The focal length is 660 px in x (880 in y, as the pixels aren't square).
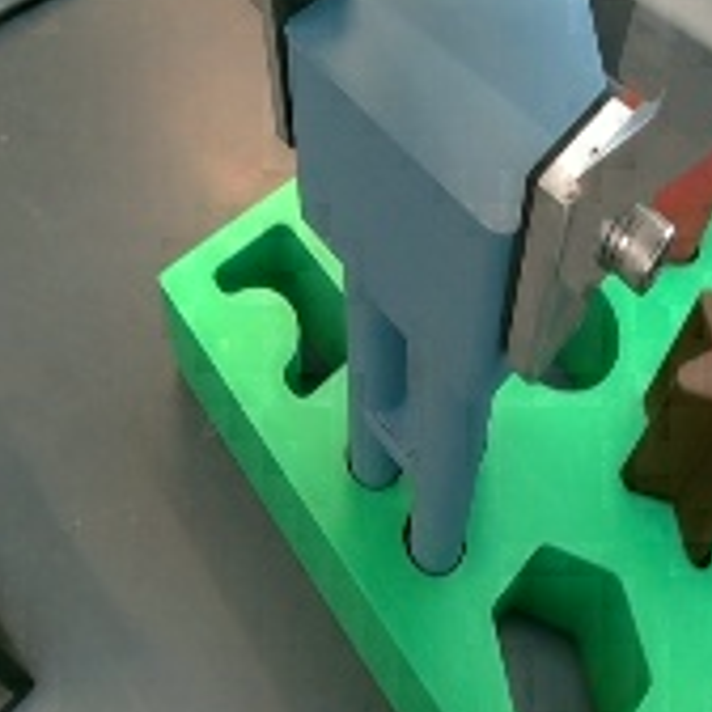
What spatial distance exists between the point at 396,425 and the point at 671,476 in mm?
102

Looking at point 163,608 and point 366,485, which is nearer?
point 366,485

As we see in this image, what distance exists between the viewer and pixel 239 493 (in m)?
0.287

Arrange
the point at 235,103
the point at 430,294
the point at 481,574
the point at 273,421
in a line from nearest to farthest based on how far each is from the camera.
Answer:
the point at 430,294 → the point at 481,574 → the point at 273,421 → the point at 235,103

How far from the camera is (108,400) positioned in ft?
0.999

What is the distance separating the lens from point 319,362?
319mm

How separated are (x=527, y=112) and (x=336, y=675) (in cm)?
18.7

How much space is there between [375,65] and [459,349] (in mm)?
48

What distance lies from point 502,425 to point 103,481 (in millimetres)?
169

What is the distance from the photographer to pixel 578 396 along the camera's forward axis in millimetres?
257

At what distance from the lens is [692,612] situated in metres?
0.220

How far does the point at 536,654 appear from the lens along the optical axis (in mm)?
261

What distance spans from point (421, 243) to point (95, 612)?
19.6 centimetres

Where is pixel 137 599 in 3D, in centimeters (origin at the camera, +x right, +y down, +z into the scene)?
(-8.6, 7.2, 26.6)

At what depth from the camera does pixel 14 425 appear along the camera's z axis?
297 millimetres

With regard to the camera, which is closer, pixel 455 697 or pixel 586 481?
pixel 455 697

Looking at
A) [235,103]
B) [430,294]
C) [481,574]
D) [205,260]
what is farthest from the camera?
[235,103]

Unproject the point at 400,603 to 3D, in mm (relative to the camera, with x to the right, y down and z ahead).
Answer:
(15, 61, 219)

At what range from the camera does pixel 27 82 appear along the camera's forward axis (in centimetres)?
39.5

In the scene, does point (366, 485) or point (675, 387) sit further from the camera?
point (366, 485)

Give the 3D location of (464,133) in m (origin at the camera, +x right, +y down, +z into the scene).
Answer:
(0.021, -0.032, 0.124)

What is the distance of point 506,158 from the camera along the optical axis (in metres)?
0.120

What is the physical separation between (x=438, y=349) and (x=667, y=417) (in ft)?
0.352
